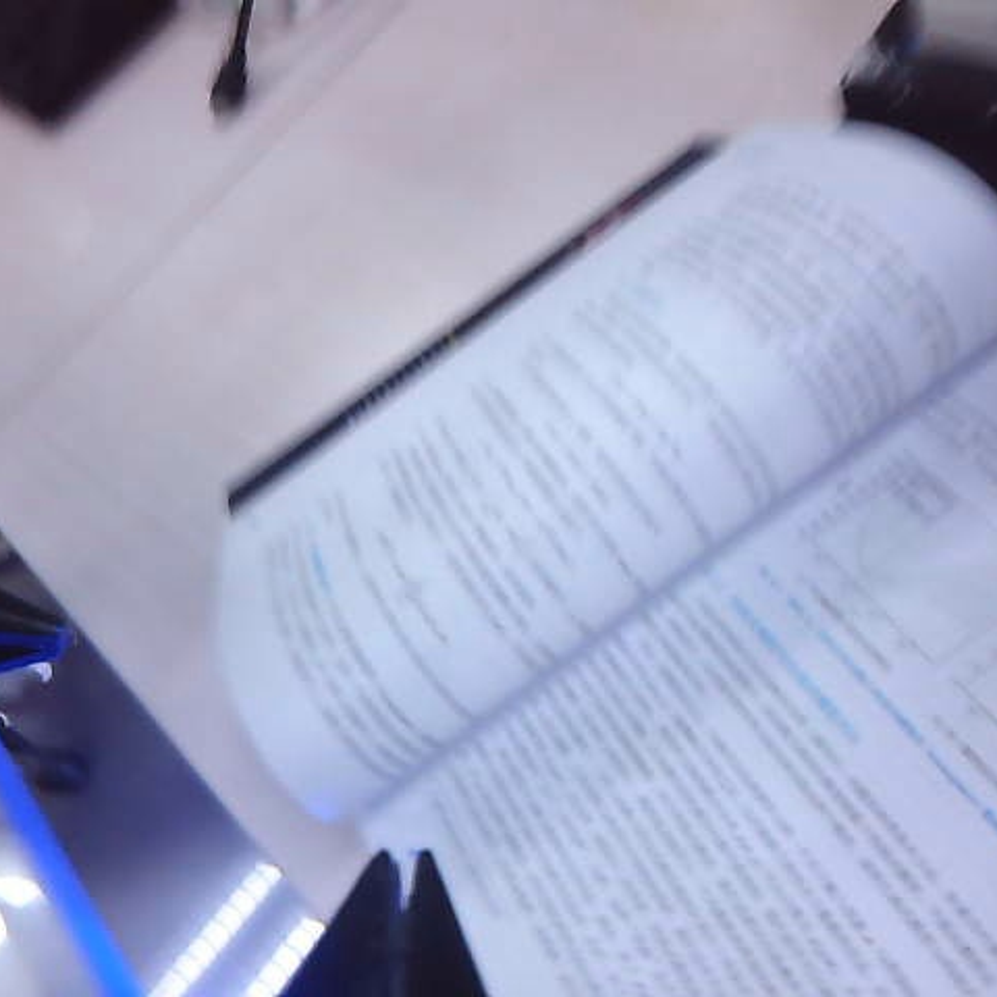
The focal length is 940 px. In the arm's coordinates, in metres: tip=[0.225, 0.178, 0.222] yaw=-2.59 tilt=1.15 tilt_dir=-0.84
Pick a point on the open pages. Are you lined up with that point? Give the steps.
Open pages: at (698, 626)
Spot straight below the gripper: below the picture
Error right in the picture ~ 0.002 m
Error up in the picture ~ 0.102 m
Picture right, in the arm's axes = (cos(yaw), sin(yaw)) = (cos(-2.59), sin(-2.59)) = (-0.852, -0.524)
Picture up, in the arm's axes = (-sin(yaw), cos(yaw)) = (0.524, -0.852)
Move = error right * picture right + error up * picture up = 0.002 * (-0.852, -0.524) + 0.102 * (0.524, -0.852) = (0.052, -0.088) m
Goal = tip + move = (0.225, 0.178) + (0.052, -0.088) = (0.277, 0.090) m
Length of the move = sqrt(0.052**2 + (-0.088)**2) = 0.102 m
Lined up (within 0.02 m)? 0.102 >= 0.02, so no
